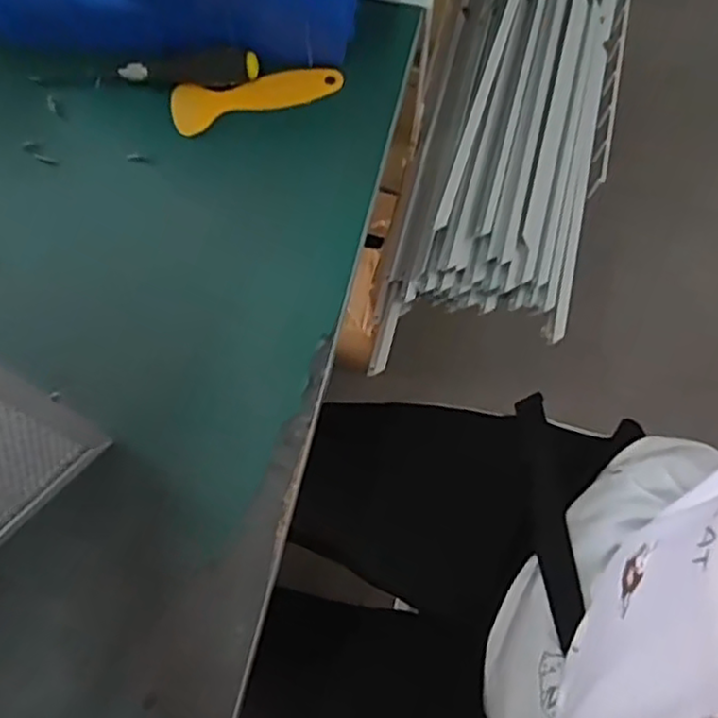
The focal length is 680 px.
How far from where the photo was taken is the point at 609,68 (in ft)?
2.340

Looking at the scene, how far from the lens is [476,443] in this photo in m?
0.581

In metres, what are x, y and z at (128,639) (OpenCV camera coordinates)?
(-0.130, 0.158, 0.379)

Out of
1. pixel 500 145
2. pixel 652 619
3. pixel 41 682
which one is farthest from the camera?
pixel 500 145

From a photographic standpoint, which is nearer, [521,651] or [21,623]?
[21,623]

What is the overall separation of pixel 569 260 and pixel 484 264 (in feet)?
0.301

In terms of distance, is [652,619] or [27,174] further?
[27,174]

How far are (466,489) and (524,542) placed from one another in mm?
79

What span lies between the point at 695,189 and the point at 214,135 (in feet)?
3.673

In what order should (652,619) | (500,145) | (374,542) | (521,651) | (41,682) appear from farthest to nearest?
(500,145) → (374,542) → (521,651) → (41,682) → (652,619)

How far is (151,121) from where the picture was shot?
0.479 m

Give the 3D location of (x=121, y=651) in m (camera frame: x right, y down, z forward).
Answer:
(-0.134, 0.164, 0.377)

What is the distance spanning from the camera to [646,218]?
4.452 ft

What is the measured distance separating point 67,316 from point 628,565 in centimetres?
39.0

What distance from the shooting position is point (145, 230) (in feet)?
1.587

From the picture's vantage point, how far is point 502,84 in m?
0.664

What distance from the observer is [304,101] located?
49.1 centimetres

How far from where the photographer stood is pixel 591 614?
0.386m

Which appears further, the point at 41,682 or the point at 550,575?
the point at 550,575

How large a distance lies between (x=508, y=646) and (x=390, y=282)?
31.8 cm

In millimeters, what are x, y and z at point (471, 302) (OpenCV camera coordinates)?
(102, -52, 619)

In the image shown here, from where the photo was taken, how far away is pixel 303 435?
1.359 feet

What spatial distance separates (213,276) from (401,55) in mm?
223
